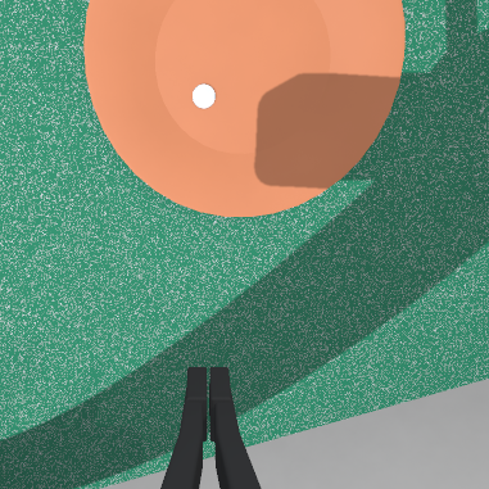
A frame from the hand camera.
- Robot self-check: advance 500 millimeters in gripper direction; still short of the coin? Reply YES or NO.
- NO
- Where do I need to move, side to side and up and down, to be pointing at the plate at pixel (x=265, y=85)? Answer in a sentence.
- Translate 48 millimeters right and 94 millimeters up.
- how much do we translate the arm in the plane perpendicular to the gripper's axis to target the coin
Answer in a sentence.
- You'd go 0 millimeters left and 85 millimeters up.
- How far are the tips of the gripper jaws from pixel (x=240, y=186)? Answer in a sentence.
- Pixel (x=240, y=186) is 239 millimeters away.
- How much does the wrist need to advance for the fingertips to be even with the plate? Tell me briefly.
- Approx. 245 millimeters.
- For a straight-on approach to pixel (x=173, y=10), what lateral and vertical repositioning does the gripper need first? Answer in a sentence.
- Move the gripper 22 millimeters left and 146 millimeters up.
- If I want the fingers aimed exactly at pixel (x=36, y=146), how do I shift them without going forward? Reply in plain English.
- 139 millimeters left and 46 millimeters up to line up with pixel (x=36, y=146).
